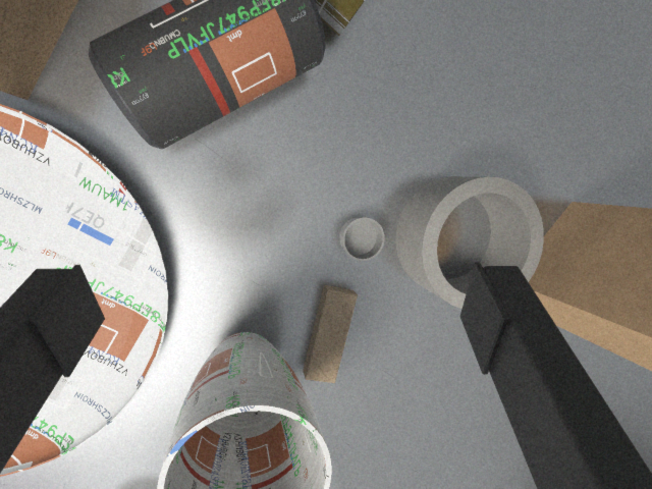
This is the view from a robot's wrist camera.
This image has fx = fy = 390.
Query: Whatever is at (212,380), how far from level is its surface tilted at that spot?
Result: 86 degrees
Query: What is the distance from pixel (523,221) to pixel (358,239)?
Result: 0.12 meters
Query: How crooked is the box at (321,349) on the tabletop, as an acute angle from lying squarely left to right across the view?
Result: 76 degrees
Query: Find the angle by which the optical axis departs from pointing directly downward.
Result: 16 degrees
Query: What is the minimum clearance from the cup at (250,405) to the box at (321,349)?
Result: 0.02 meters
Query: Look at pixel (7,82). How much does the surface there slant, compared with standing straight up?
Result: 0 degrees
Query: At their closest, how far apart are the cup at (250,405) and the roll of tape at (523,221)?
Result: 0.11 meters
